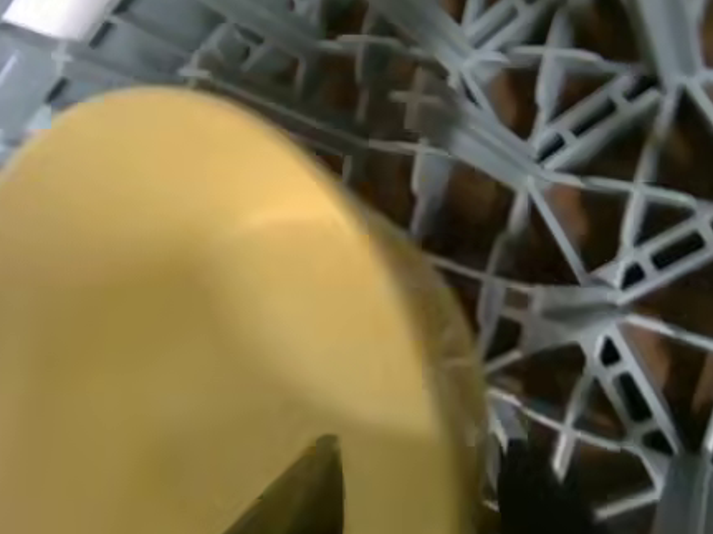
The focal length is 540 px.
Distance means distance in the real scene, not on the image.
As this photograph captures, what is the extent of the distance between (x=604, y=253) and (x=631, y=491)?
0.074 m

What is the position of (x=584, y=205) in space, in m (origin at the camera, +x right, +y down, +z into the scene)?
(0.075, -0.020, 0.169)

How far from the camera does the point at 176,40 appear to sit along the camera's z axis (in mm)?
288

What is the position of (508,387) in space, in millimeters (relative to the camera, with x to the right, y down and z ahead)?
(53, 42, 181)

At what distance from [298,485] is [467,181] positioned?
0.484ft

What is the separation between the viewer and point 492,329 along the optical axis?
18.5 centimetres

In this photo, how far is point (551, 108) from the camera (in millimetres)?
173

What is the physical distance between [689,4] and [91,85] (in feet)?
0.871

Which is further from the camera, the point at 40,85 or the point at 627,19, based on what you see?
the point at 40,85

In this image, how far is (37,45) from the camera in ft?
0.877

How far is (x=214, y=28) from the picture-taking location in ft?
0.932

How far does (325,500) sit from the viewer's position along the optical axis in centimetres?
8.0

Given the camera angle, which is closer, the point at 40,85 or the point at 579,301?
the point at 579,301

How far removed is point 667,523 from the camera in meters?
0.147

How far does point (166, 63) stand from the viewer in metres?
0.295

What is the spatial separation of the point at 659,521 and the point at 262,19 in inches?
10.05

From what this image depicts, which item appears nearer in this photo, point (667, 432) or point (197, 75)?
point (667, 432)
